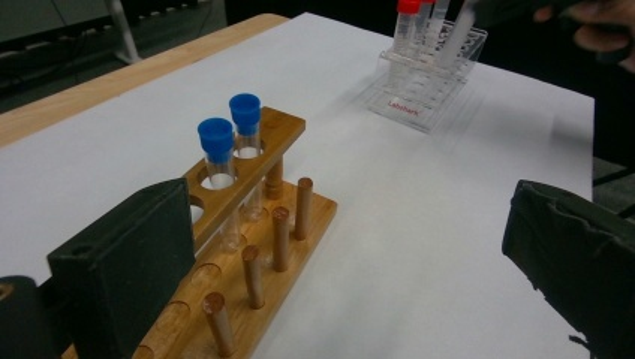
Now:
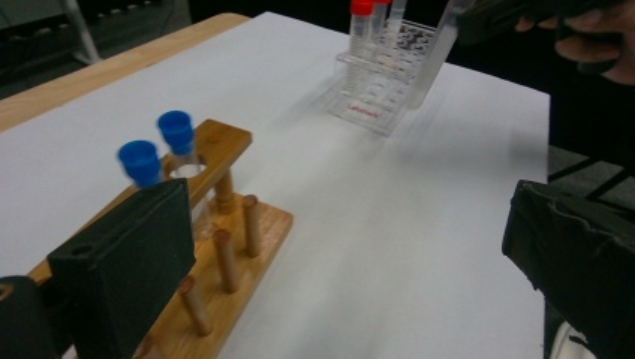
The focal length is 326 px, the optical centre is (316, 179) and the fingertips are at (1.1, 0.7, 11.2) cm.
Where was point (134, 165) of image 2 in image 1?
[210, 139]
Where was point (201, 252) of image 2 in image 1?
[252, 231]
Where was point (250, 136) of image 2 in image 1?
[304, 124]
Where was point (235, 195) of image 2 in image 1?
[283, 181]
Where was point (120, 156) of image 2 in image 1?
[198, 130]
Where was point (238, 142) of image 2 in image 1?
[294, 129]
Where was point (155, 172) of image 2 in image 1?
[227, 148]
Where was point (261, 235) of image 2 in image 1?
[309, 219]
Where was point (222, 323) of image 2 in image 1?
[273, 299]
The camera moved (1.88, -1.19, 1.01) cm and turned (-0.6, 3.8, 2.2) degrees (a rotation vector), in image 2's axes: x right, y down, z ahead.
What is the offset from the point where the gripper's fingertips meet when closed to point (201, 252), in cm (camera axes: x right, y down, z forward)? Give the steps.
In image 1: (252, 231)
Lens distortion: small
Without the rotation = (252, 231) rotated by (0.6, -3.8, -2.2) degrees = (231, 231)
Disparity in x = 231 - 201 = 30 px
Pixels from centre = 231 - 316 = -85 px
Depth = (focal length * move right - pixels from centre * move ahead) / disparity = (326 * 1.88 - (-85) * 1.01) / 30 = (612.88 - (-85.85)) / 30 = 698.73 / 30 = 23.3 cm
Right of the camera = (x - centre x) * depth / focal length = (201 - 316) * 23.3 / 326 = -8.2 cm
Down from the camera = (y - centre y) * depth / focal length = (252 - 179) * 23.3 / 326 = 5.2 cm
Offset = (right, down, depth) - fingertips = (-8.2, 5.2, 23.3) - (1.1, 0.7, 11.2) = (-9.3, 4.5, 12.1) cm
If I closed now, would that point be between the fingertips? no
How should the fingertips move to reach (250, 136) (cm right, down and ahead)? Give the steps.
In image 1: (304, 124)
Lens distortion: small
Without the rotation = (304, 124) rotated by (0.6, -3.8, -2.2) degrees = (280, 121)
Disparity in x = 280 - 250 = 30 px
Pixels from centre = 280 - 316 = -36 px
Depth = (focal length * move right - pixels from centre * move ahead) / disparity = (326 * 1.88 - (-36) * 1.01) / 30 = (612.88 - (-36.36)) / 30 = 649.24 / 30 = 21.6 cm
Right of the camera = (x - centre x) * depth / focal length = (250 - 316) * 21.6 / 326 = -4.4 cm
Down from the camera = (y - centre y) * depth / focal length = (136 - 179) * 21.6 / 326 = -2.8 cm
Offset = (right, down, depth) - fingertips = (-4.4, -2.8, 21.6) - (1.1, 0.7, 11.2) = (-5.5, -3.5, 10.4) cm
If I closed now, would that point be between the fingertips? no
